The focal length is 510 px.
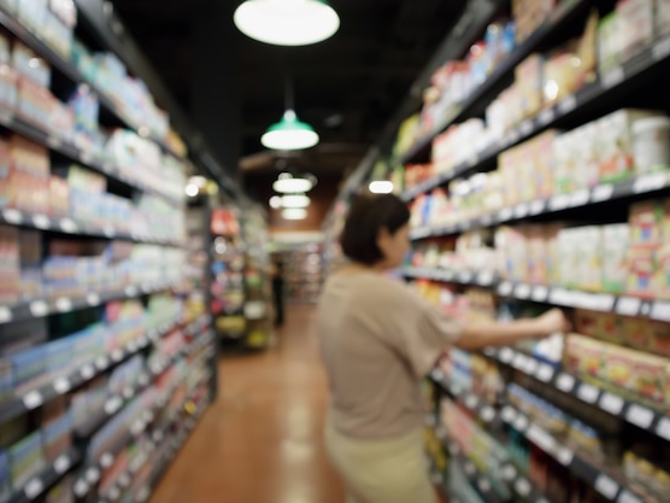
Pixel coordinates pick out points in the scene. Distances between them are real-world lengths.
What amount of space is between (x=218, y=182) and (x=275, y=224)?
47.3ft

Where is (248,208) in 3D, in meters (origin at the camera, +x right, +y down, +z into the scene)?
(-2.00, -1.01, 11.76)

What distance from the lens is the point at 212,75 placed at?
28.3 feet

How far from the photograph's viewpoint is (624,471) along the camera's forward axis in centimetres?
185

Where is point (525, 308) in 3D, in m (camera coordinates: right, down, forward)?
(1.03, 0.30, 2.75)

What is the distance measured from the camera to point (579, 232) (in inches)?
81.6

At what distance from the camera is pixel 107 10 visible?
10.1 feet

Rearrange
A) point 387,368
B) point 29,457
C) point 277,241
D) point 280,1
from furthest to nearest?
point 277,241, point 280,1, point 29,457, point 387,368

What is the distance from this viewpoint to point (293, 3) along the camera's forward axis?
2923mm

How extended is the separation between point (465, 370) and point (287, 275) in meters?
19.3

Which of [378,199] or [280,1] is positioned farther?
[280,1]

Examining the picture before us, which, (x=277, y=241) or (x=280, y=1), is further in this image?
(x=277, y=241)

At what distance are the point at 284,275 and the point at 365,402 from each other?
67.0 ft

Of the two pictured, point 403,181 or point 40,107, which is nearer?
point 40,107

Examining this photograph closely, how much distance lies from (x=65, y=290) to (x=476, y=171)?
269cm

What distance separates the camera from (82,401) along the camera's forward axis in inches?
109

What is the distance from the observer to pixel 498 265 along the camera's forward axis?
112 inches

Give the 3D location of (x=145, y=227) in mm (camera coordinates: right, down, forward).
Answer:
(-1459, -185, 3876)

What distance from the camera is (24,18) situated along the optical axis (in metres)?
2.13

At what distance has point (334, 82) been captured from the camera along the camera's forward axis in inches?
472

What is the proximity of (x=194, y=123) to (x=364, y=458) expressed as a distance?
8.36m

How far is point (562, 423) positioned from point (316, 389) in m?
4.80

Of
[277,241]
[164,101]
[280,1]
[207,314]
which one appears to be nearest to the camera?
[280,1]
